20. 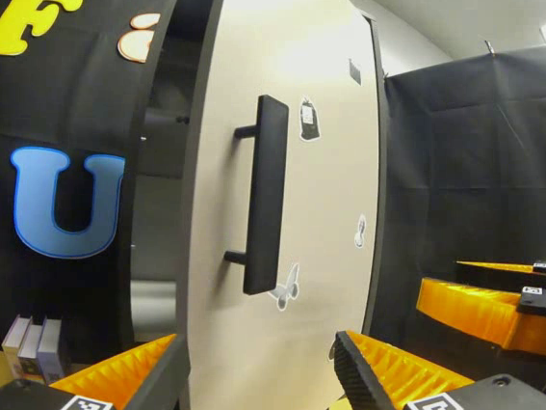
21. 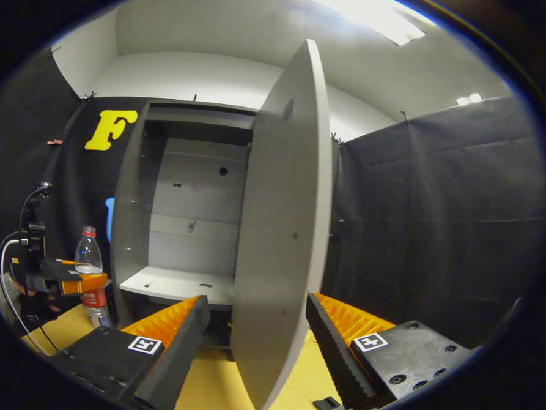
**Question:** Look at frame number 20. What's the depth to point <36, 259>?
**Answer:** 599 millimeters

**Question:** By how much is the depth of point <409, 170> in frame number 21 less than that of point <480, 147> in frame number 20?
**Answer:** 194 millimeters

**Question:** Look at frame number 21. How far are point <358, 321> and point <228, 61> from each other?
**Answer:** 1875 millimeters

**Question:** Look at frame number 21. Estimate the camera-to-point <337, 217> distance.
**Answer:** 1170 millimeters

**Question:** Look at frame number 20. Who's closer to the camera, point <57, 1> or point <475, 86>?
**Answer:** point <57, 1>

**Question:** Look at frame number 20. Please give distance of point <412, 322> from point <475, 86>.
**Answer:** 1188 millimeters

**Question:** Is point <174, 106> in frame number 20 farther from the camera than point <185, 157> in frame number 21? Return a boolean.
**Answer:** false

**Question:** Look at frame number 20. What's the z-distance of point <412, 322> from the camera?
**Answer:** 1169 millimeters

